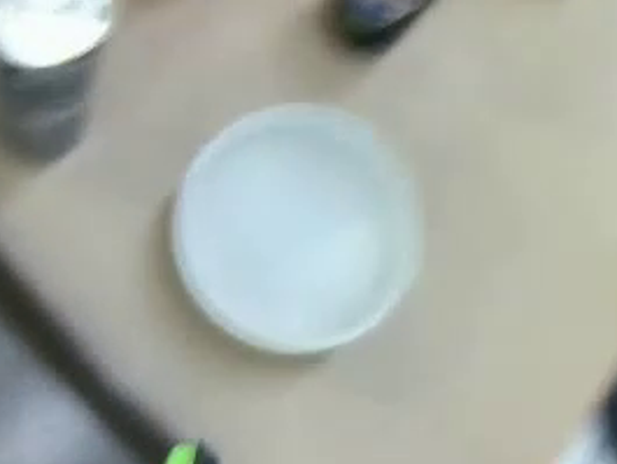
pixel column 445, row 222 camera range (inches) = 18.7
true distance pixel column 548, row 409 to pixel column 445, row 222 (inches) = 4.8
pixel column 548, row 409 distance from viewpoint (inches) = 18.3
